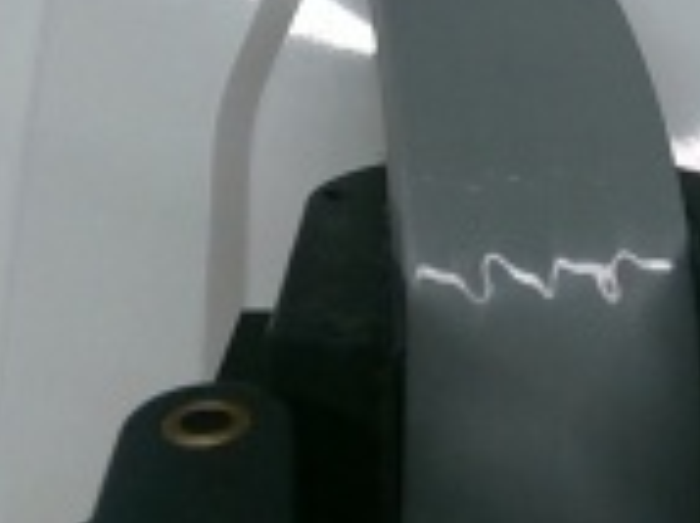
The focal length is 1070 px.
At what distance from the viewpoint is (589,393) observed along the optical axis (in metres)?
0.073

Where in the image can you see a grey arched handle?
[526, 183]

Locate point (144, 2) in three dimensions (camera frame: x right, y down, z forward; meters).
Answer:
(-0.026, -0.033, 0.135)

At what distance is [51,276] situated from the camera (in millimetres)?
119

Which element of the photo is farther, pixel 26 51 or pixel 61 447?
pixel 26 51

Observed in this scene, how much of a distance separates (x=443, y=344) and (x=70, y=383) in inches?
2.08

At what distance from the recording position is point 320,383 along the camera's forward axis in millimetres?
73

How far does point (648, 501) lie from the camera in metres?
0.073

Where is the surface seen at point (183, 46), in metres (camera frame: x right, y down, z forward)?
(-0.020, -0.027, 0.131)

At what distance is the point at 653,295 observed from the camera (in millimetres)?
75

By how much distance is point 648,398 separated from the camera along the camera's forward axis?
74 mm

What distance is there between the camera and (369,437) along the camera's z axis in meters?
0.073

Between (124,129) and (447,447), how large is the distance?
0.069 metres

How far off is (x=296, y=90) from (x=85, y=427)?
4.5 centimetres

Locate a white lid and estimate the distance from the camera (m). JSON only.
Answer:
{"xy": [7, 36], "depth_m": 0.135}

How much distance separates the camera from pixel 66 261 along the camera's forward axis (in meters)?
0.119
